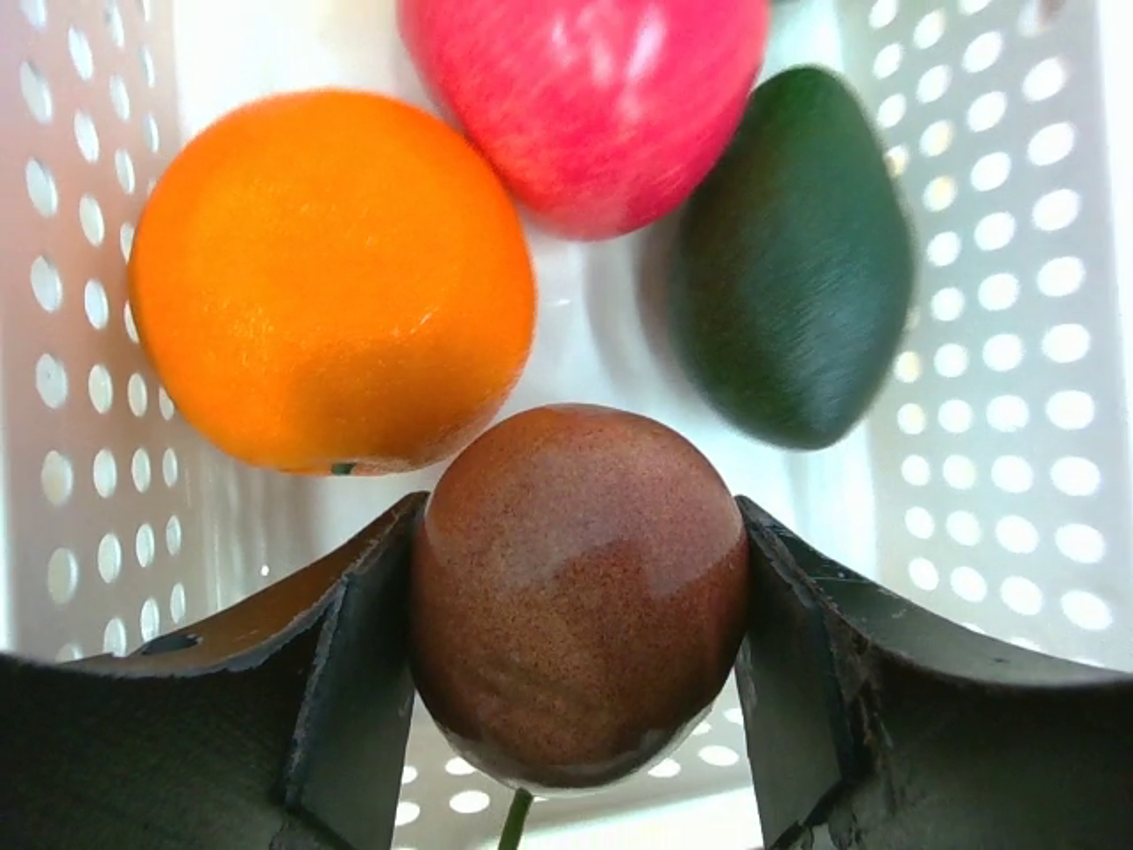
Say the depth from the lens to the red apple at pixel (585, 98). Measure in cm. 12.9 centimeters or so.
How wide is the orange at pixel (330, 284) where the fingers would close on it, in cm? I'd put it at 7.2 centimeters.
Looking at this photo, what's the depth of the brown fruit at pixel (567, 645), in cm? The brown fruit at pixel (567, 645) sits about 9.4 centimeters away.
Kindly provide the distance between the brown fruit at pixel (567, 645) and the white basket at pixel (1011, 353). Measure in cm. 13.5 centimeters or so.
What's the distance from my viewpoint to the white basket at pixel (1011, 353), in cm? About 16.4 centimeters.
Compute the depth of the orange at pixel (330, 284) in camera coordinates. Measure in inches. Close to 4.4 inches.
